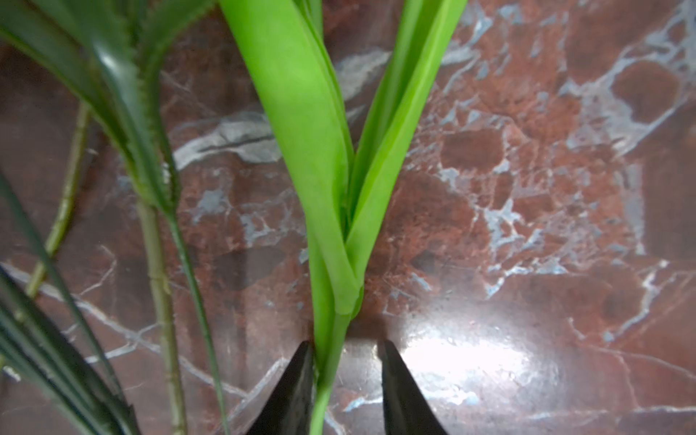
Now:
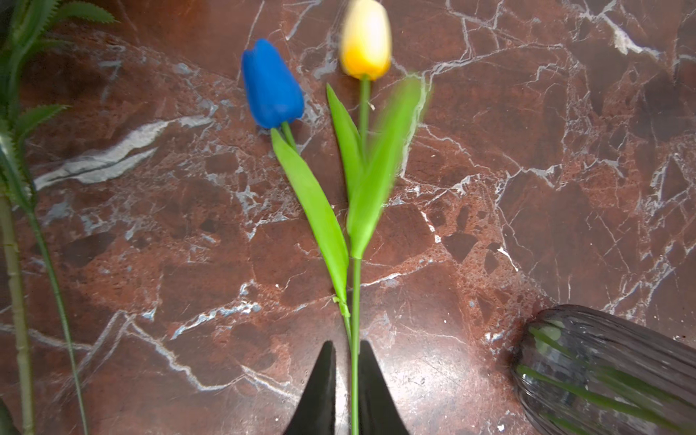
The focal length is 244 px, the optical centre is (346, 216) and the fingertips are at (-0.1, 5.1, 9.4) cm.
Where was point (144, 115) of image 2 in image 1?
[350, 35]
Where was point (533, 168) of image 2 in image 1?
out of view
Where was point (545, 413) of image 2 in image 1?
out of view
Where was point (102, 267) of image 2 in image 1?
[265, 296]
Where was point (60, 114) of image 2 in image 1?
[212, 22]
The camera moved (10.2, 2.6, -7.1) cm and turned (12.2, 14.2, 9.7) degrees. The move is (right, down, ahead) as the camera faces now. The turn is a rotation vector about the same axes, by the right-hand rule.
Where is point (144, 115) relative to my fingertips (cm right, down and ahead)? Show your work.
In image 1: (350, 35)
Lens distortion: small
With the camera's turn undone = (350, 35) rotated by (-12.2, -14.2, -9.7) degrees = (267, 107)
Disparity in x = 267 - 144 = 123 px
Pixels from centre = 267 - 346 = -79 px
Depth = (focal length · move right - pixels from centre · move ahead) / disparity = (244 · 10.2 - (-79) · (-7.1)) / 123 = (2488.8 - 560.9) / 123 = 1927.9 / 123 = 15.7 cm
Right of the camera ≈ -13.0 cm
Down from the camera ≈ -6.1 cm
Offset = (right, down, depth) - fingertips = (-13.0, -6.1, 15.7) - (-0.1, 5.1, 9.4) = (-12.9, -11.2, 6.3) cm
Between the fingers? no
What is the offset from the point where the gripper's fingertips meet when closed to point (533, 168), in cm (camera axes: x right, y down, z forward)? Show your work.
In image 1: out of view, so can't triangulate
Estimated depth ≈ 21.9 cm
Right of the camera ≈ 16.8 cm
Down from the camera ≈ -4.1 cm
Offset = (right, down, depth) - fingertips = (16.8, -4.1, 21.9) - (-0.1, 5.1, 9.4) = (16.9, -9.2, 12.5) cm
Between the fingers? no
